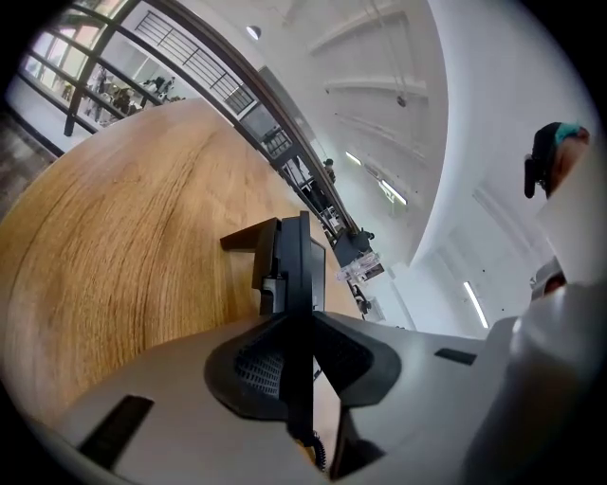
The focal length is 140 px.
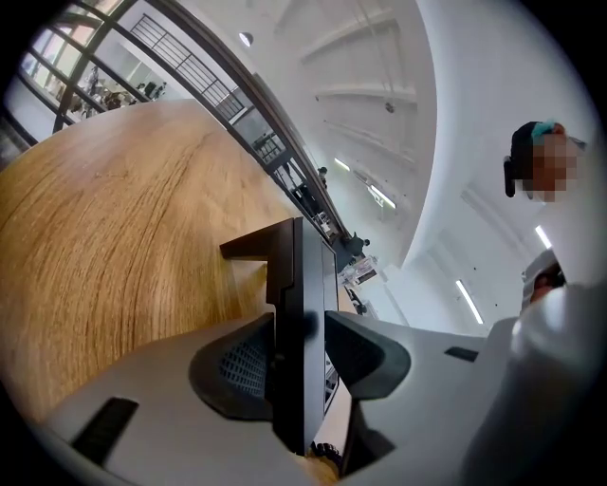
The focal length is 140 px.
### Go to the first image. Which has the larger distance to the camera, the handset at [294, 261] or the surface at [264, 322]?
handset at [294, 261]

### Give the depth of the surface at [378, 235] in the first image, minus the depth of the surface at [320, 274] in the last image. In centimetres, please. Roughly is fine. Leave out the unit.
395

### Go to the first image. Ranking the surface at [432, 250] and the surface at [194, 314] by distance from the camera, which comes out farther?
surface at [432, 250]

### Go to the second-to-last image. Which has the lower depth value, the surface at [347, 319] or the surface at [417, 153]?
surface at [347, 319]

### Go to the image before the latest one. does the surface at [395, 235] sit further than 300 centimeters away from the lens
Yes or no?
yes

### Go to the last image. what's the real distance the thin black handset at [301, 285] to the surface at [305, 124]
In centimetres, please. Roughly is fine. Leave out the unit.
592

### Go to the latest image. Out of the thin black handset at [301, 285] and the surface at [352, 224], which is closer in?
thin black handset at [301, 285]

